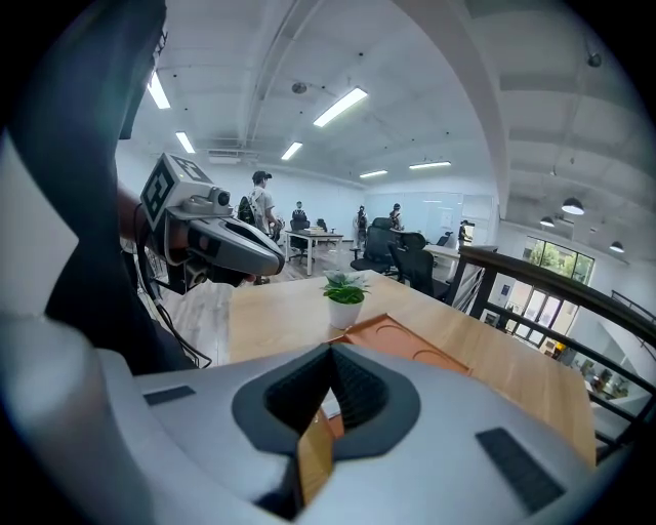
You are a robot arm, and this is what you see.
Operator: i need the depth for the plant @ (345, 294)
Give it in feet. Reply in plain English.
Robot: The plant @ (345, 294) has a depth from the camera of 1.3 feet.
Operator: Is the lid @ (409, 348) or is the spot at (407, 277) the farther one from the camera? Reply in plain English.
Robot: Measured from the camera, the farther of the lid @ (409, 348) and the spot at (407, 277) is the spot at (407, 277).
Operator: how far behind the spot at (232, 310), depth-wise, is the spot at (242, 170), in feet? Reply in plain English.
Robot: The difference in camera distance, the spot at (242, 170) minus the spot at (232, 310), is 12.0 feet.
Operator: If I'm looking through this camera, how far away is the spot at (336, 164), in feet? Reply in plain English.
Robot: The depth at the spot at (336, 164) is 17.4 feet.
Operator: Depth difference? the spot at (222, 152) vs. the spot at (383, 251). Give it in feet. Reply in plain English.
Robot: The depth gap between the spot at (383, 251) and the farther spot at (222, 152) is 3.8 feet.
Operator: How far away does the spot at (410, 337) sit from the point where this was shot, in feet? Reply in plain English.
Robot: The distance from the camera to the spot at (410, 337) is 1.0 feet.
